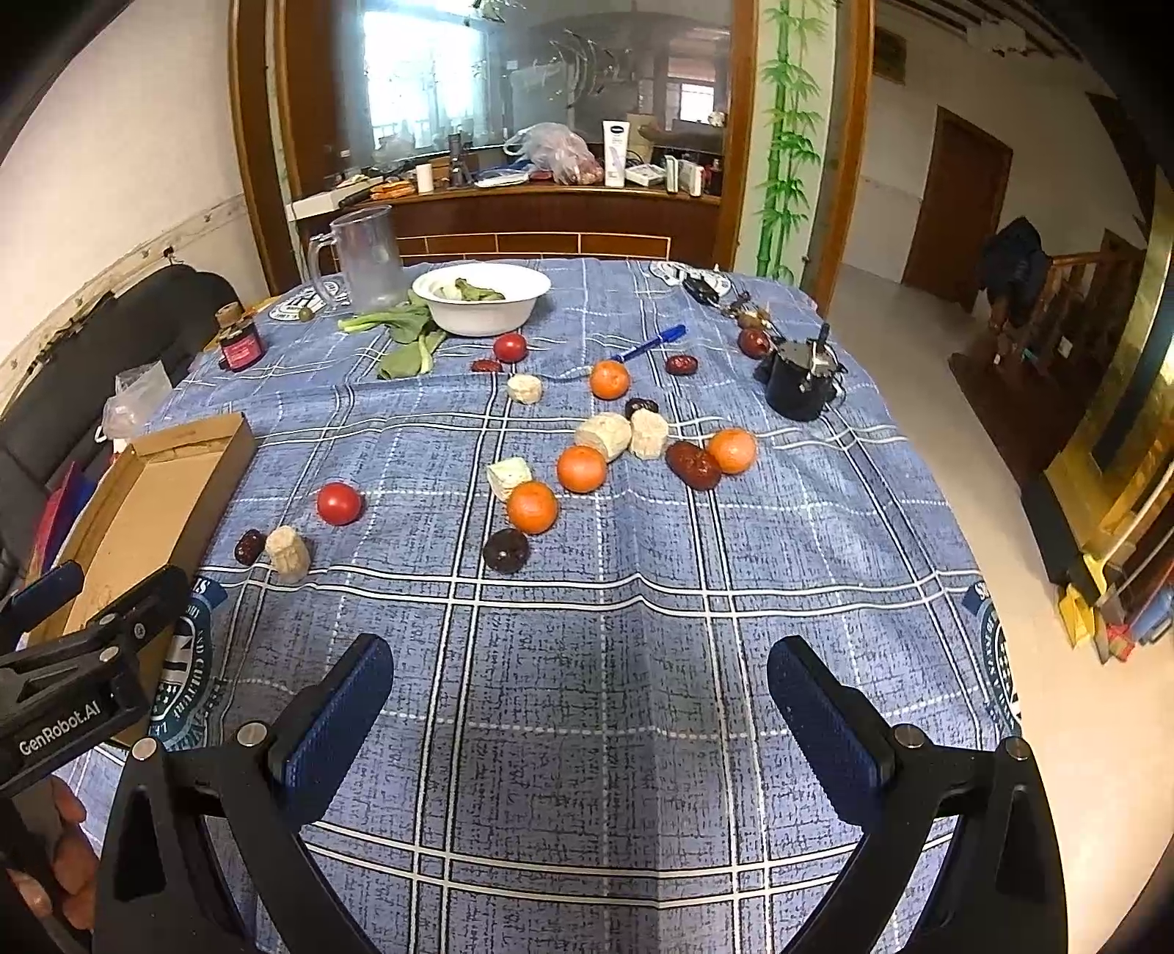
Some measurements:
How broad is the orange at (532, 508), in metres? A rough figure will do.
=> 0.03
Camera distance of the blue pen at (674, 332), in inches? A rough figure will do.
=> 18
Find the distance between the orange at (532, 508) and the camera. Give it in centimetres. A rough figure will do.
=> 27
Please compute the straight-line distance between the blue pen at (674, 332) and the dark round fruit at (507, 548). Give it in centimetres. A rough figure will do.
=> 33
